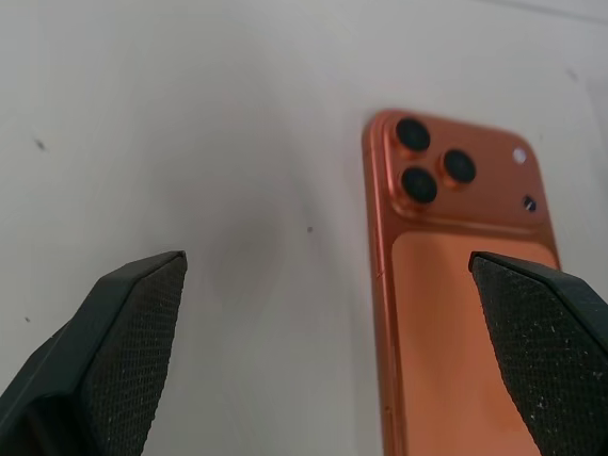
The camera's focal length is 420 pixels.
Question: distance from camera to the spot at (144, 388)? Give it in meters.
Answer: About 0.075 meters.

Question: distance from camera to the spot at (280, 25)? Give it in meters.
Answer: About 0.156 meters.

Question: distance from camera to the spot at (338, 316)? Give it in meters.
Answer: About 0.131 meters.

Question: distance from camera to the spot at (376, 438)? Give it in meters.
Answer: About 0.124 meters.

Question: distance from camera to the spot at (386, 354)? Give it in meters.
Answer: About 0.131 meters.

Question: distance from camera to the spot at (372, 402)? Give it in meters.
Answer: About 0.127 meters.

